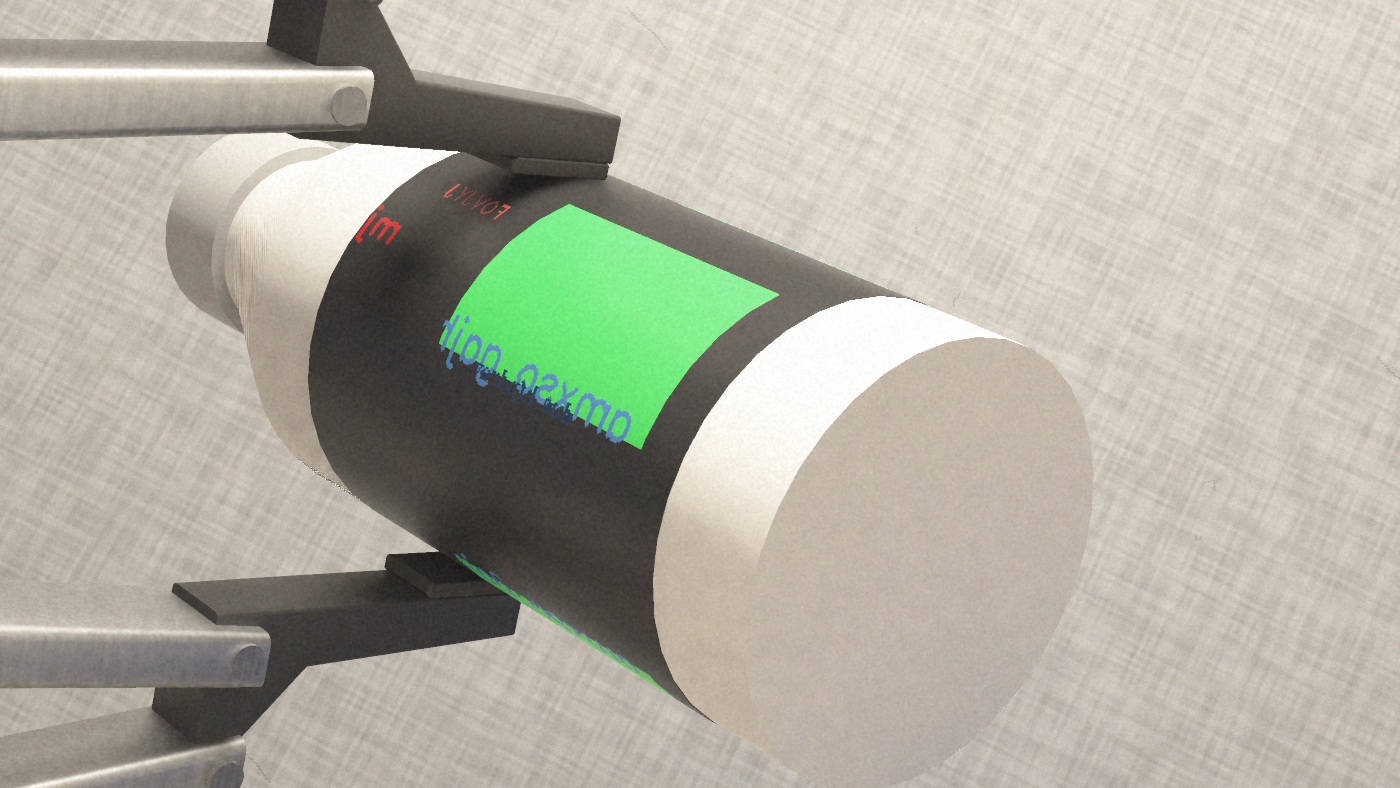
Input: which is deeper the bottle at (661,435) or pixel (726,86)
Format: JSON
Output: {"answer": "pixel (726,86)"}
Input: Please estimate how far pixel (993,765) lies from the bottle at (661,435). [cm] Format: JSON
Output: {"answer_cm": 27.2}
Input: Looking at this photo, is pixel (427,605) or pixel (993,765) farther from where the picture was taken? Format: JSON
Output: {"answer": "pixel (993,765)"}
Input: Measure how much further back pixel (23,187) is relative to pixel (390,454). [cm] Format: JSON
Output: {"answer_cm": 25.1}
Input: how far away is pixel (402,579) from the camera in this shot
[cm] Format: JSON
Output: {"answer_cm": 32.1}
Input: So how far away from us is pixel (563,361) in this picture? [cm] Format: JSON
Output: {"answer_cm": 28.3}
